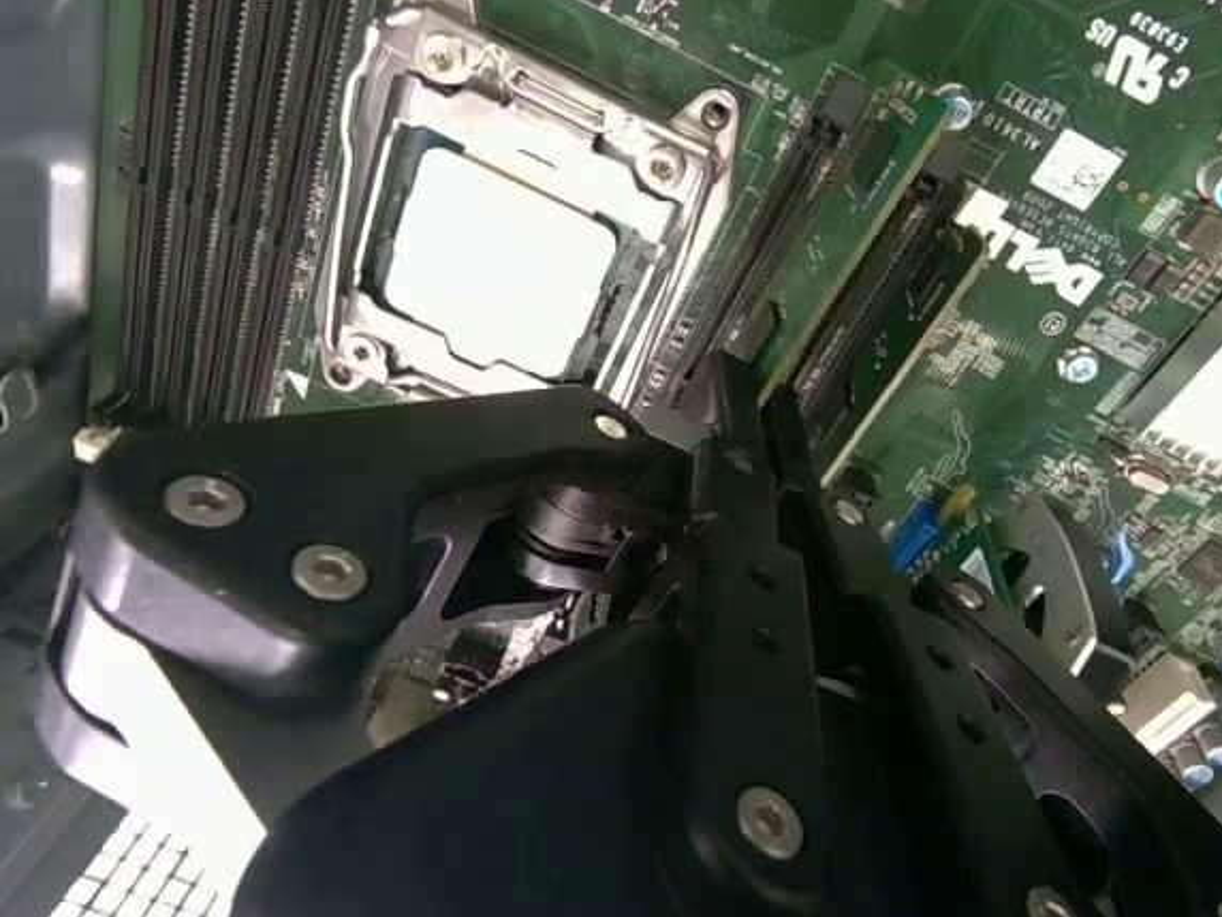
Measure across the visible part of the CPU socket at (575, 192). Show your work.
Actual size ≈ 8.0 cm
Opposite edges: (343, 164), (725, 211)
Size in pixels = √((725 − 343)² + (211 − 164)²) = 385 px
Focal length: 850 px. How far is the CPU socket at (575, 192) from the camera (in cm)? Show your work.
Distance from the camera = focal length × actual size / size in pixels = 850 × 8.0 / 385 = 17.7 cm
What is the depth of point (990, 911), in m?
0.065
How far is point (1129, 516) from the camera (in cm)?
20.0
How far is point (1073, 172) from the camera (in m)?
0.162
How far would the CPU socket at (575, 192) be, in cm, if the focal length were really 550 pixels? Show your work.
Distance from the camera = focal length × actual size / size in pixels = 550 × 8.0 / 385 = 11.4 cm
